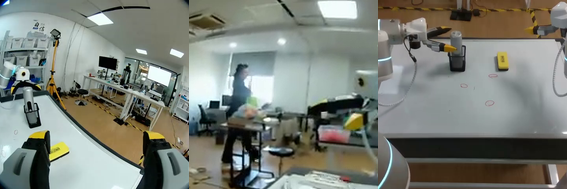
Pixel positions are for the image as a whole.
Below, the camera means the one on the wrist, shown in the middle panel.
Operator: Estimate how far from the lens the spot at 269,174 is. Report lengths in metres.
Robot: 2.66 meters
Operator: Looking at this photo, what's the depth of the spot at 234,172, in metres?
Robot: 2.42 meters
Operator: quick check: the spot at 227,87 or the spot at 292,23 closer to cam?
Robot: The spot at 292,23
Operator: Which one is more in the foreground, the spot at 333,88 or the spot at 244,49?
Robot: The spot at 333,88
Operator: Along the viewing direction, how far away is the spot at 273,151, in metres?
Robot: 2.55 meters
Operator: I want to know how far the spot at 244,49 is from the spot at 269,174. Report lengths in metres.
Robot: 3.79 meters
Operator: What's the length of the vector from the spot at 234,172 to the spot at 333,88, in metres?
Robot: 3.16 meters
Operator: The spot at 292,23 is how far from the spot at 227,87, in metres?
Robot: 2.94 meters
